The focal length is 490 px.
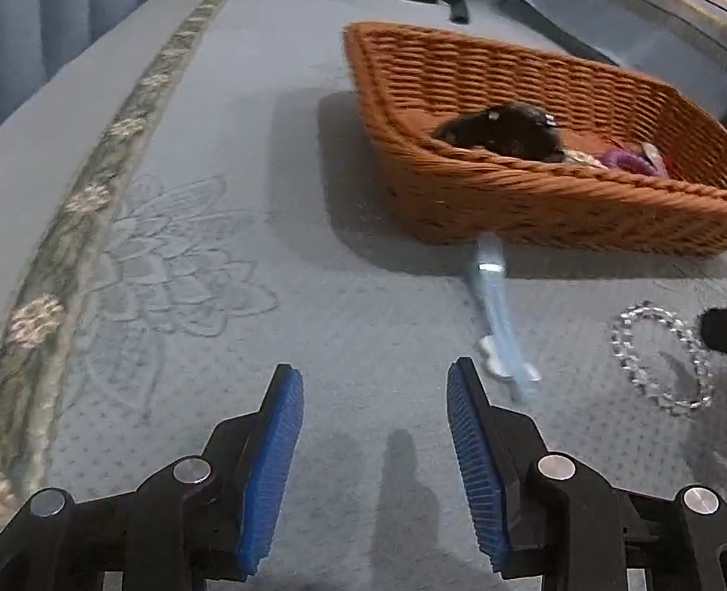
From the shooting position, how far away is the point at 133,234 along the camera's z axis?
8.39 inches

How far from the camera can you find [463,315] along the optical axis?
0.20m

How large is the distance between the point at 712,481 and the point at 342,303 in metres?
0.17

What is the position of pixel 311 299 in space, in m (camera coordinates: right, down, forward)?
(-0.021, 0.002, 0.199)

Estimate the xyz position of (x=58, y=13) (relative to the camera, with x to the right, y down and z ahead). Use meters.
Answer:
(-0.405, -0.357, 0.473)

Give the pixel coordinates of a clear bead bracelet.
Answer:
(660, 356)

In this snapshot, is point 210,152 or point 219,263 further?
point 210,152

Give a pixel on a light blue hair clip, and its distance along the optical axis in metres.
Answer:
(494, 313), 0.204 metres

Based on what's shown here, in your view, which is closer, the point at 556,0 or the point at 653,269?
the point at 653,269

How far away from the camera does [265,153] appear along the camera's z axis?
0.910 ft

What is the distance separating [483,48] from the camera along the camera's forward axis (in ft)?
1.02

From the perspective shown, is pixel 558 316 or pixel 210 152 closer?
pixel 558 316

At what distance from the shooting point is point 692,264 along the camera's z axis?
0.854 feet

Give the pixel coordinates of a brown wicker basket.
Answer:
[578, 204]

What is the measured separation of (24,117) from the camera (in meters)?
0.31

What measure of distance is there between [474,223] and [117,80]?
1.084 ft

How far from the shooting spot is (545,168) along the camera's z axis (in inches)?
7.23

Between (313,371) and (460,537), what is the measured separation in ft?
0.25

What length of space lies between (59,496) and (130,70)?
414 millimetres

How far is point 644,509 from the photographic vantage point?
71mm
